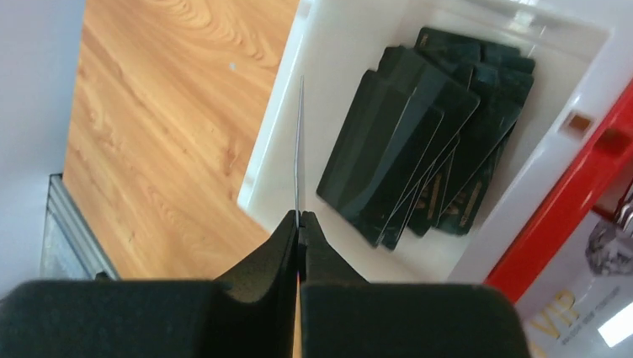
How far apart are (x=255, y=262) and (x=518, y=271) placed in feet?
0.282

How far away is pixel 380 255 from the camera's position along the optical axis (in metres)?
0.229

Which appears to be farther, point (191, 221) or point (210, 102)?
point (191, 221)

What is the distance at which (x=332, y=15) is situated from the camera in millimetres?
158

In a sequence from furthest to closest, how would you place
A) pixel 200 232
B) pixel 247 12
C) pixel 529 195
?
pixel 200 232, pixel 247 12, pixel 529 195

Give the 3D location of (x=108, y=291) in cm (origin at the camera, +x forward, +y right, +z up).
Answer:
(3.4, -1.9, -1.1)

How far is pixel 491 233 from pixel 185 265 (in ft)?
1.122

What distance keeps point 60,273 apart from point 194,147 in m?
0.477

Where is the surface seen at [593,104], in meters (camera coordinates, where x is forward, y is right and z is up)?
(0.099, 0.077, 0.021)

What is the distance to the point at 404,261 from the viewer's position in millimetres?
219

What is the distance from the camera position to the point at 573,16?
9.9cm

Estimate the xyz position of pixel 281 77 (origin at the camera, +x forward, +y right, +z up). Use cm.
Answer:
(16.6, -1.6, 4.7)

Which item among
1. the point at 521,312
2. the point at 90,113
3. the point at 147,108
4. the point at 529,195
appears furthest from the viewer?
the point at 90,113

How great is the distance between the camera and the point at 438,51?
0.612 ft

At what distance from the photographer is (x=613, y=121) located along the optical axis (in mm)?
96

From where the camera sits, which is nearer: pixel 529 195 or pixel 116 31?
pixel 529 195

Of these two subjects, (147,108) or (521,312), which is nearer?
(521,312)

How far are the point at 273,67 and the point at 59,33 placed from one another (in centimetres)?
39.0

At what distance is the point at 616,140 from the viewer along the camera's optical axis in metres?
0.097

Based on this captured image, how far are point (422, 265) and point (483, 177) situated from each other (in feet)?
0.211

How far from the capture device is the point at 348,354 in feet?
0.099

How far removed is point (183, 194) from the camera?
14.65 inches

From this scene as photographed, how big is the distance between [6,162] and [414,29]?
629 millimetres
